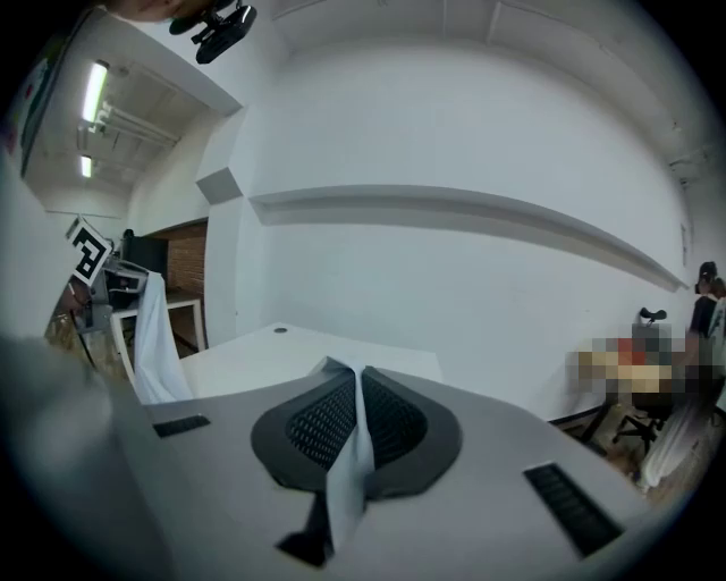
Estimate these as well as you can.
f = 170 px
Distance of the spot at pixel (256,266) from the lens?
102.2 cm.
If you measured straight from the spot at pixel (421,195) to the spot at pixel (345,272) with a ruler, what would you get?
Looks like 52.9 cm.
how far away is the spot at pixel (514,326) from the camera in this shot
I'd estimate 70.3 cm.
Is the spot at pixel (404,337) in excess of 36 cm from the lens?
Yes.
